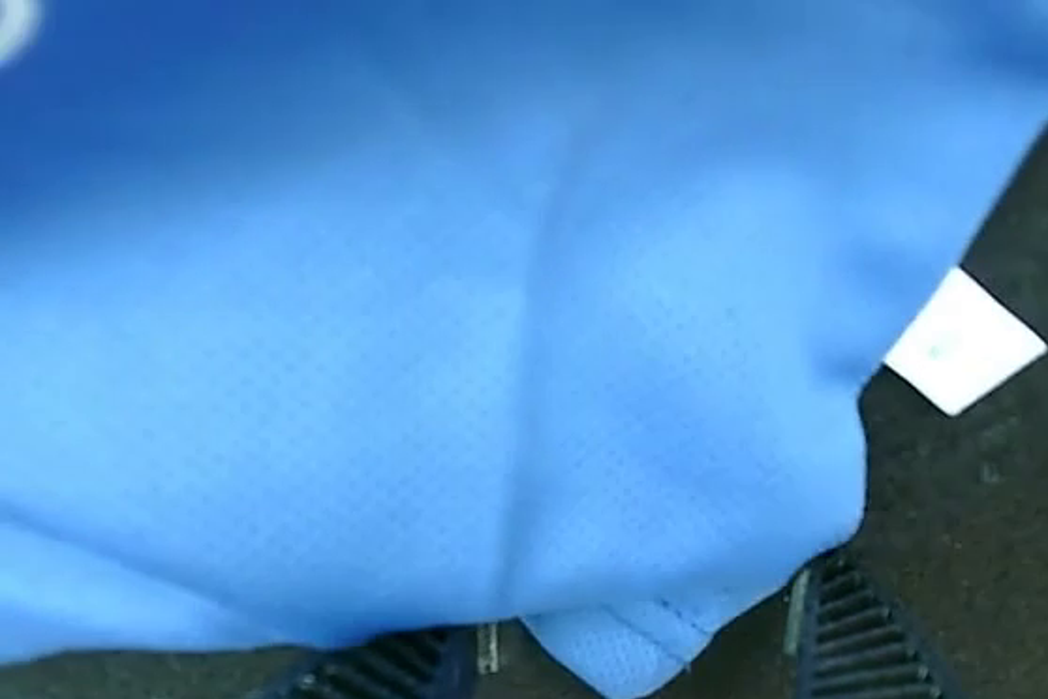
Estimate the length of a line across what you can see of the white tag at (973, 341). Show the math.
Real span: about 1.5 cm
Opposite edges: (928, 398), (1002, 306)
Span in the image = sqrt((1002 - 928)^2 + (398 - 306)^2) = 118 px
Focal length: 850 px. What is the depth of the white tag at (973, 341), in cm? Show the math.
Distance from the camera = focal length * real span / span in the image = 850 * 1.5 / 118 = 10.8 cm
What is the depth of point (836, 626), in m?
0.105
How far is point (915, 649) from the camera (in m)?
0.099
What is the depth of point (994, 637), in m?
0.136
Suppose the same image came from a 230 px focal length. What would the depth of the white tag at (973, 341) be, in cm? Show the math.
Distance from the camera = focal length * real span / span in the image = 230 * 1.5 / 118 = 2.9 cm
